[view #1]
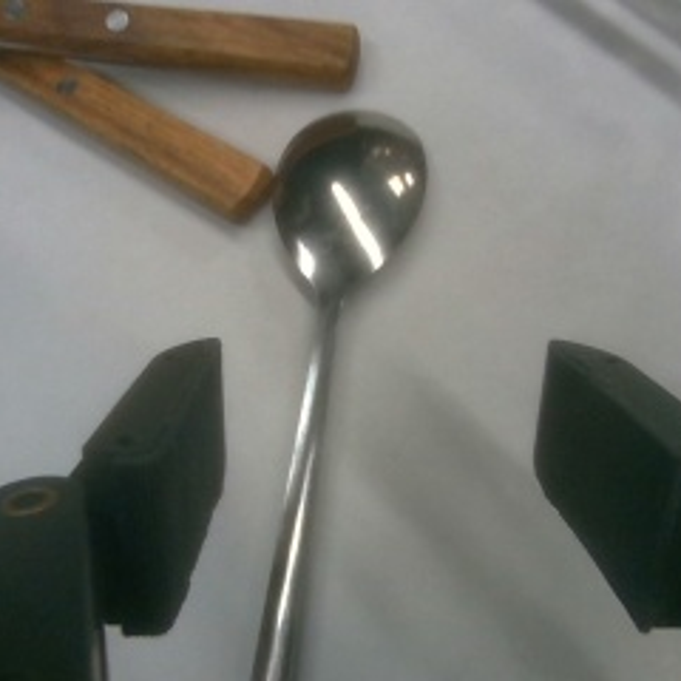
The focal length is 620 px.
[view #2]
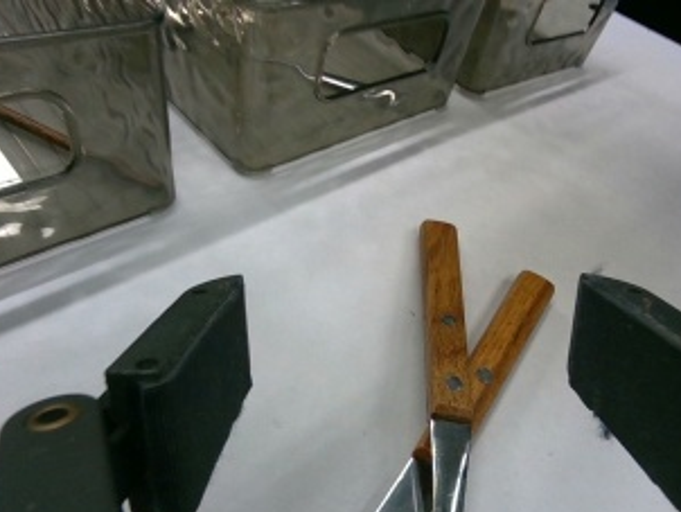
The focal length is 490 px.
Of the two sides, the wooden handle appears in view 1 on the left.
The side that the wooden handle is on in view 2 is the right.
